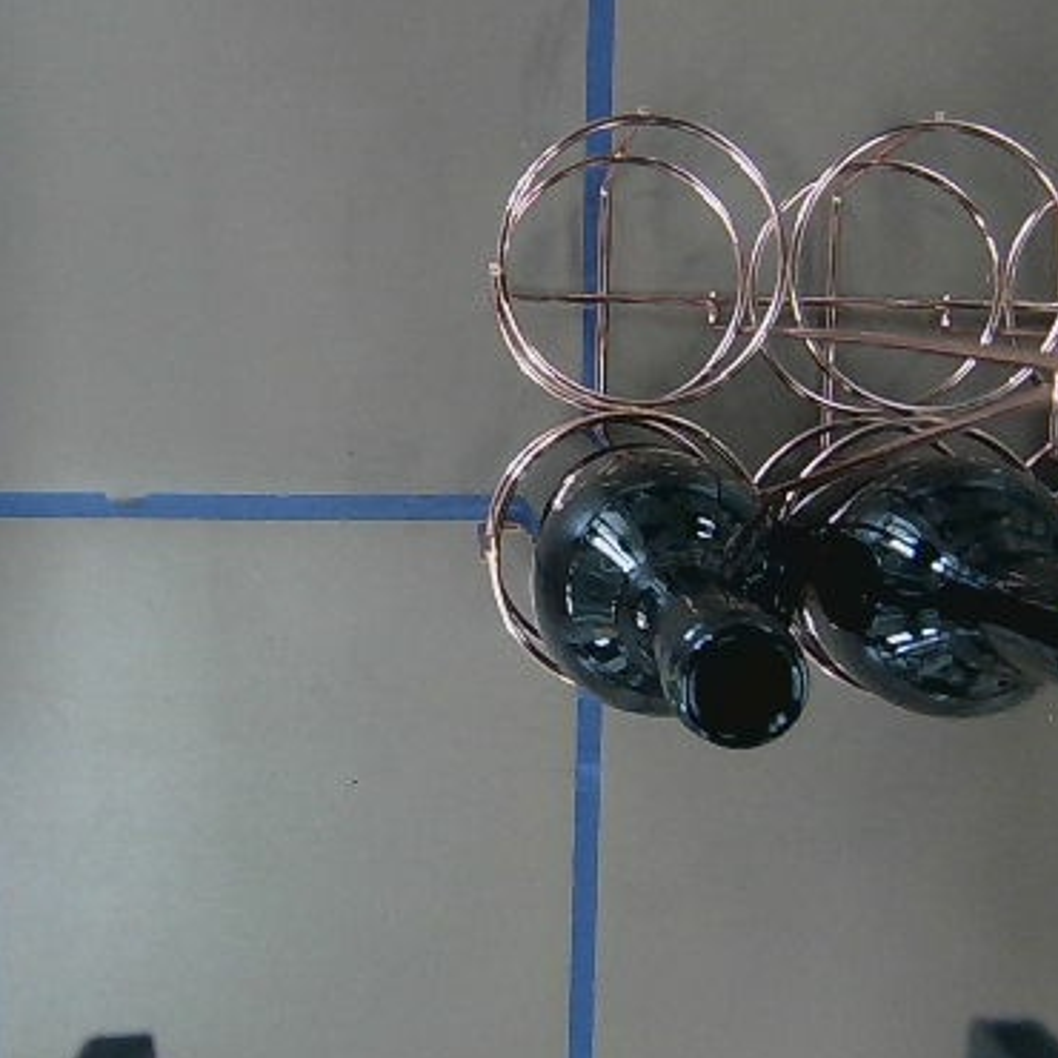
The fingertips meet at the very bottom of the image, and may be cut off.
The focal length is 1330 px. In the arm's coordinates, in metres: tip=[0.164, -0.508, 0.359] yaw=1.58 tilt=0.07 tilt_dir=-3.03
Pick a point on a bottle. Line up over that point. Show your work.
Bottle: pixel (724, 650)
Going straight down, the gripper lands at: (497, 678)
Error right in the image ≈ 0.041 m
Error up in the image ≈ 0.036 m
Image right, in the arm's axes = (cos(yaw), sin(yaw)) = (cos(1.58), sin(1.58)) = (-0.009, 1.000)
Image up, in the arm's axes = (-sin(yaw), cos(yaw)) = (-1.000, -0.009)
Move = error right × image right + error up × image up = 0.041 × (-0.009, 1.000) + 0.036 × (-1.000, -0.009) = (-0.036, 0.041) m
Target = tip + move = (0.164, -0.508) + (-0.036, 0.041) = (0.128, -0.467) m
Length of the move = √((-0.036)² + 0.041²) = 0.055 m
Lined up before moving (within 0.02 m)? 0.055 ≥ 0.02, so no
